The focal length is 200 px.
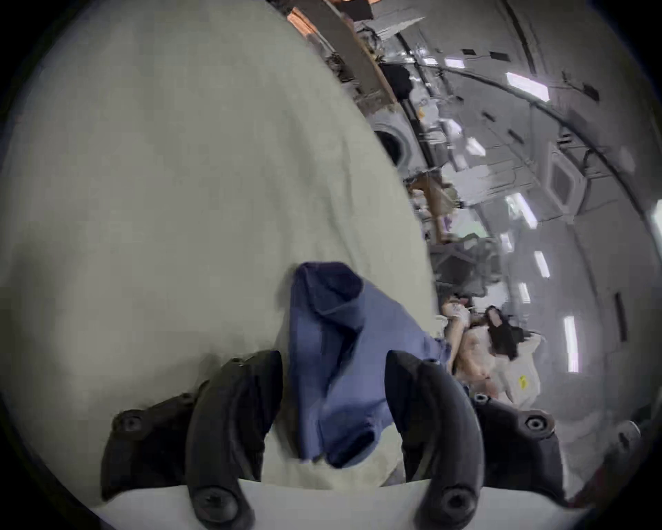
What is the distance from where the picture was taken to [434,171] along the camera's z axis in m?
1.60

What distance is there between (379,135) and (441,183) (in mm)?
910

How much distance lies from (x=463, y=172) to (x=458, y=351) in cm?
678.1

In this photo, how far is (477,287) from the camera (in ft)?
3.90

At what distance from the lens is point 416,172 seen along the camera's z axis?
50.67 inches

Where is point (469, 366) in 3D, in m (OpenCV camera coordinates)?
(0.939, 0.691, 1.008)

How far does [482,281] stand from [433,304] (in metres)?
0.61

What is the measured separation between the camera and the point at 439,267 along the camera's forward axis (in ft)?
4.31

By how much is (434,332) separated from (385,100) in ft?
4.29

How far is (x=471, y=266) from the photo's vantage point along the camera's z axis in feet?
3.88

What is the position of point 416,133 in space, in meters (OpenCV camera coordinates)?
(0.563, -0.870, 1.027)

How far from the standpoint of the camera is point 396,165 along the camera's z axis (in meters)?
1.28

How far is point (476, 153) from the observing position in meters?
5.57

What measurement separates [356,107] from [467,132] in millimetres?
8585

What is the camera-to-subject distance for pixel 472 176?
5056mm

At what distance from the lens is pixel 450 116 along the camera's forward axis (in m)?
5.37

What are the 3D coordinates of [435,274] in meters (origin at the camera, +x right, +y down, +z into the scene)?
(0.774, 0.065, 1.327)

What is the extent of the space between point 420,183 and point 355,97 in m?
0.81
